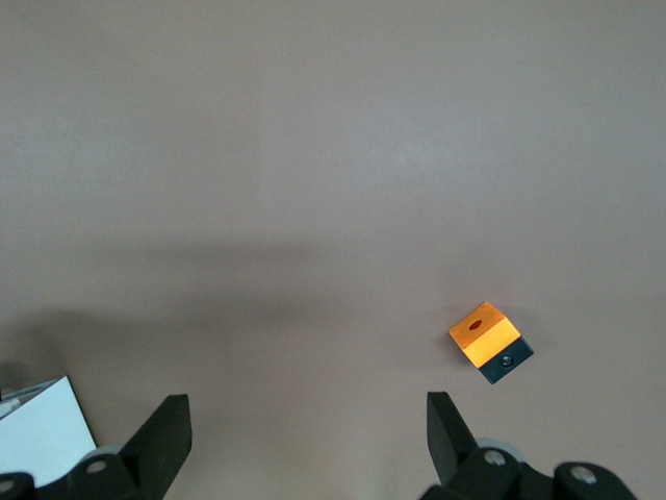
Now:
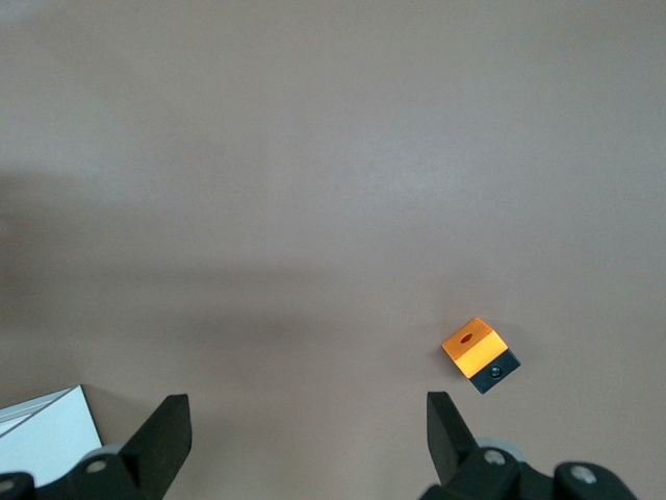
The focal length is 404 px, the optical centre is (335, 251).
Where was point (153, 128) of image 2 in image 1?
[133, 98]
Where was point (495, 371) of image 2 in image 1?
[507, 360]
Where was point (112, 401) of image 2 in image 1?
[101, 391]
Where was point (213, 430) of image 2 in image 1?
[208, 421]
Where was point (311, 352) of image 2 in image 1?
[309, 340]
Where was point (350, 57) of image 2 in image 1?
[349, 16]
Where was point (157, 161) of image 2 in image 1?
[139, 135]
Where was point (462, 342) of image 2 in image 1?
[471, 328]
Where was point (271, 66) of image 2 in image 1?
[261, 26]
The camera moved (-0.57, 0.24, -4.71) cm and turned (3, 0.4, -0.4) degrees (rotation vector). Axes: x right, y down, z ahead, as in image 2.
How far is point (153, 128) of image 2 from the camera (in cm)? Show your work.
Same point in image 1: (133, 98)
Lens distortion: small
With the camera's turn undone = (133, 98) rotated by (-3, -0.4, 0.4) degrees = (134, 120)
Shift in x = 134 - 153 = -19 px
Pixels from centre = 134 - 335 = -201 px
Depth = (focal length · move right - pixels from centre · move ahead) / shift = (404 · (-0.57) - (-201) · (-4.71)) / (-19) = (-230.28 - 946.71) / (-19) = -1176.99 / (-19) = 61.9 cm
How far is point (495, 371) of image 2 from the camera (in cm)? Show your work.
Same point in image 1: (507, 360)
Lens distortion: small
With the camera's turn undone = (507, 360) rotated by (-3, -0.4, 0.4) degrees = (506, 384)
Shift in y = 384 - 371 = 13 px
Pixels from centre = 384 - 251 = 133 px
Depth = (focal length · move down - pixels from centre · move ahead) / shift = (404 · 0.24 - 133 · (-4.71)) / 13 = (96.96 - (-626.43)) / 13 = 723.39 / 13 = 55.6 cm
